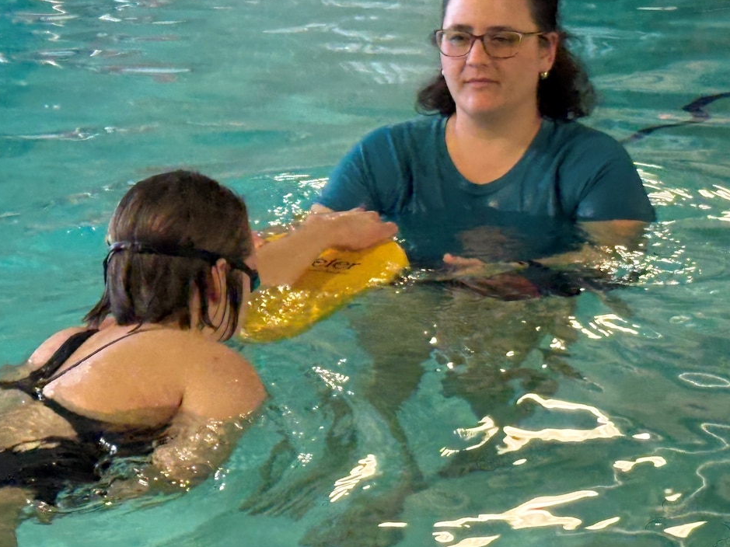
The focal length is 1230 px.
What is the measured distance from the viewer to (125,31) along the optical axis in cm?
792

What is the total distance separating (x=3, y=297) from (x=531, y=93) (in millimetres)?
1840

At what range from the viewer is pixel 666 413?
330 cm

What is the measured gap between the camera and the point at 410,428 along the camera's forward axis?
3.19m

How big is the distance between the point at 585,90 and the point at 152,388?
1929 millimetres

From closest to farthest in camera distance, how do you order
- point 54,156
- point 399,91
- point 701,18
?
point 54,156, point 399,91, point 701,18

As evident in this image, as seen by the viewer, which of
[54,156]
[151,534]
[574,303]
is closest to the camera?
[151,534]

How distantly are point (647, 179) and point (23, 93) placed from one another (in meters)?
3.31

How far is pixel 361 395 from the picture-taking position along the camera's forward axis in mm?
3324

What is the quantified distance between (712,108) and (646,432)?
3.46 m

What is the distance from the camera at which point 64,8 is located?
8710 mm

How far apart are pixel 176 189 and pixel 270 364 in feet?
2.44

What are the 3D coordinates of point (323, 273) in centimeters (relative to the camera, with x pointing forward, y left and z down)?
(374, 13, 0)

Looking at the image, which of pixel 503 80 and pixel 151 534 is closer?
pixel 151 534

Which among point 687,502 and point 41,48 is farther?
point 41,48

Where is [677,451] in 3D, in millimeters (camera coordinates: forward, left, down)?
(3100, -776, 444)

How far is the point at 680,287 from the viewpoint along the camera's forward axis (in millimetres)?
4052

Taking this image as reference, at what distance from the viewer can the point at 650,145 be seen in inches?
223

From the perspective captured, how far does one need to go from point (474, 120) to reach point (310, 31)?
4.22m

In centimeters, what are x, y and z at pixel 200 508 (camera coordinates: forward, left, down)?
(281, 38, 54)

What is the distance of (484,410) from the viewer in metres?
3.27

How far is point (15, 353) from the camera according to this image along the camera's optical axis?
12.0 feet

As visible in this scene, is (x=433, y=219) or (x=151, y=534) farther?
(x=433, y=219)
